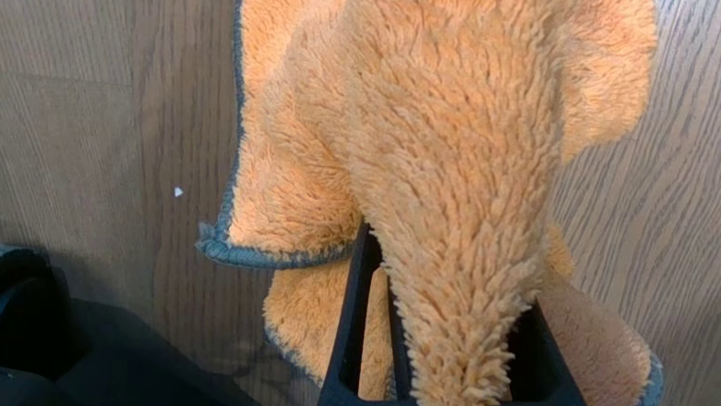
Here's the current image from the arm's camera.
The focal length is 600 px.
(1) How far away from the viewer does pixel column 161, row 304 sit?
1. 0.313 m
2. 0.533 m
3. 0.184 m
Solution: 2
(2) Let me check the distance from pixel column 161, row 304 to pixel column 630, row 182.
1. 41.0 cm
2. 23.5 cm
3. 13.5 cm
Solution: 1
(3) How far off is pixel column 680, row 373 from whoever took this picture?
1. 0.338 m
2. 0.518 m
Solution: 2
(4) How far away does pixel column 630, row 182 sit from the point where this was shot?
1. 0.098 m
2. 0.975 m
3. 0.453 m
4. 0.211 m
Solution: 3
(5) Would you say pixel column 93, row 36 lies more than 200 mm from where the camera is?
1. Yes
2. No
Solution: 1
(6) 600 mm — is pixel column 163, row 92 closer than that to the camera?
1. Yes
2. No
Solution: 1
